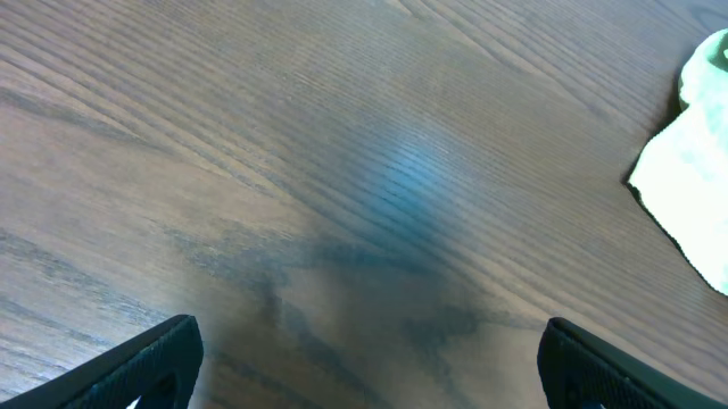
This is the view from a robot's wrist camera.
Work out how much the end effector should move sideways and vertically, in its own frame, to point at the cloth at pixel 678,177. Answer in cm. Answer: 24.9 centimetres to the right and 3.6 centimetres down
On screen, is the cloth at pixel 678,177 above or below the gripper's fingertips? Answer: above
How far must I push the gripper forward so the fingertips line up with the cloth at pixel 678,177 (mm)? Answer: 202 millimetres
